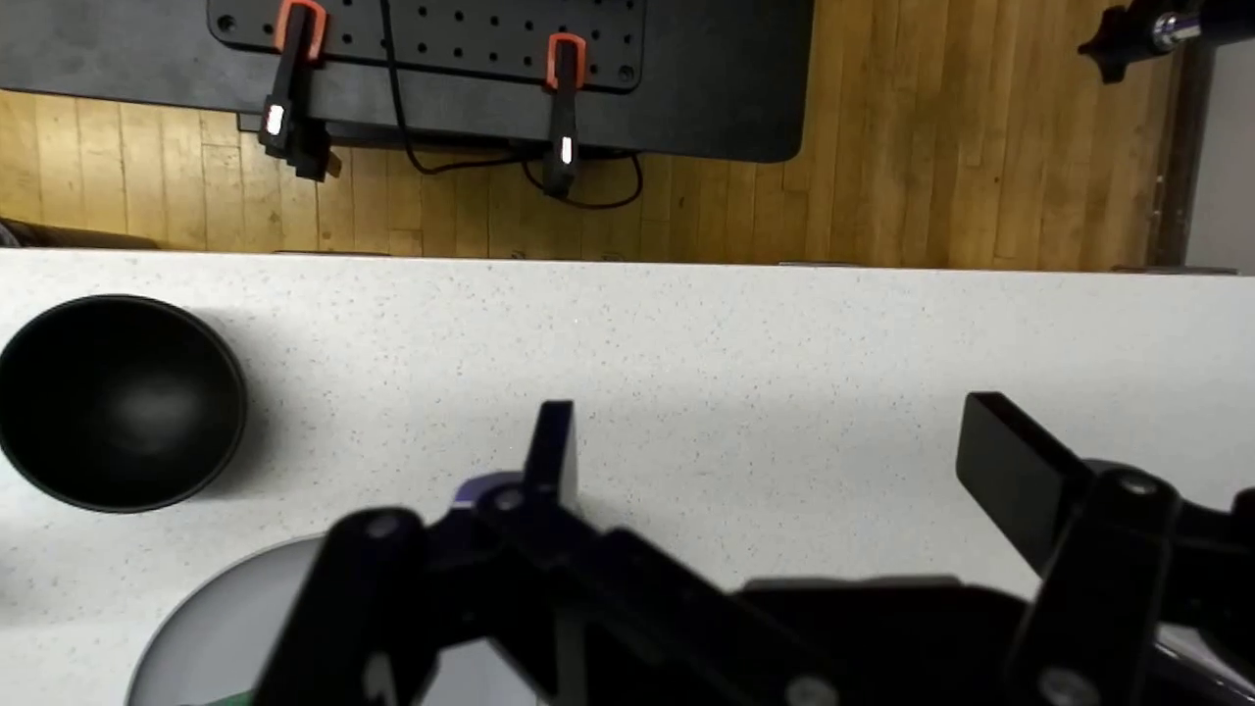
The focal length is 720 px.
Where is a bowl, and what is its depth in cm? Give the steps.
Location: (122, 402)
Opposite edges: (124, 295), (124, 513)
Size in the image = 513 - 295 = 218 px
Real size ~ 12.1 cm
Distance from the camera = focal length * real size / size in the image = 720 * 12.1 / 218 = 40.0 cm
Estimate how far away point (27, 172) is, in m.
1.19
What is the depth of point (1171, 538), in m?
0.10
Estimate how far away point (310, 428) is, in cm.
47.5
